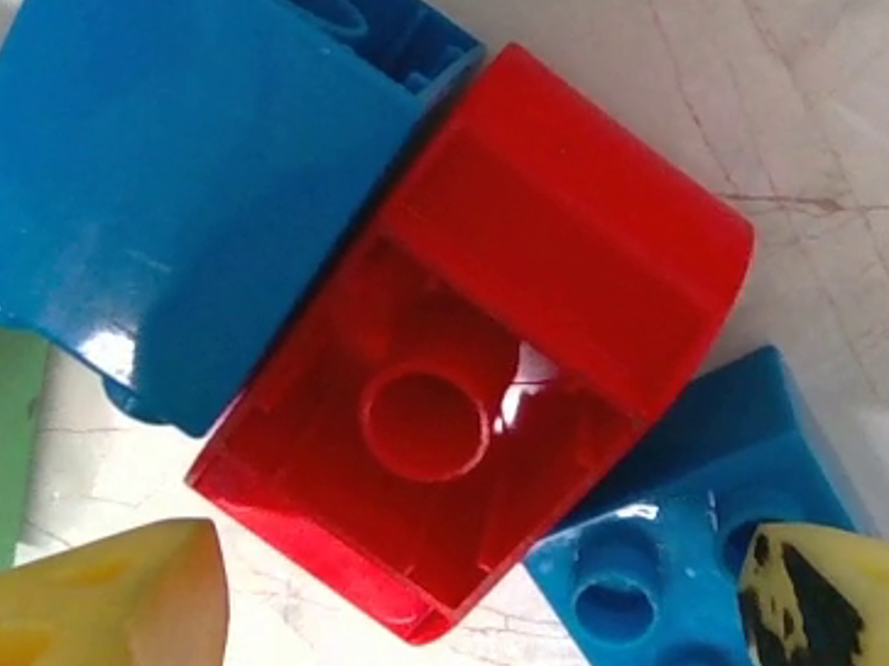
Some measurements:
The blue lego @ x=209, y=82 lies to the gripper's left.
